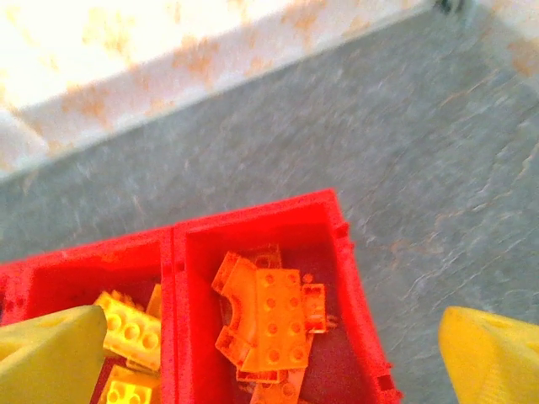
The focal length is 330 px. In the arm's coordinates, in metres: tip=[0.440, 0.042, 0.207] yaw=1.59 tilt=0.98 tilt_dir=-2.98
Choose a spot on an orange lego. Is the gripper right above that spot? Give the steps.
Orange lego: pixel (133, 332)
Spot straight below the gripper: (323, 359)
Error right in the image ≈ -0.140 m
Error up in the image ≈ 0.018 m
Image right, in the arm's axes = (cos(yaw), sin(yaw)) = (cos(1.59), sin(1.59)) = (-0.019, 1.000)
Image up, in the arm's axes = (-sin(yaw), cos(yaw)) = (-1.000, -0.019)
Move = error right × image right + error up × image up = -0.140 × (-0.019, 1.000) + 0.018 × (-1.000, -0.019) = (-0.015, -0.140) m
Goal = tip + move = (0.440, 0.042) + (-0.015, -0.140) = (0.425, -0.098) m
Distance to move = √((-0.015)² + (-0.140)²) = 0.141 m
Lined up (within 0.02 m)? 0.141 ≥ 0.02, so no
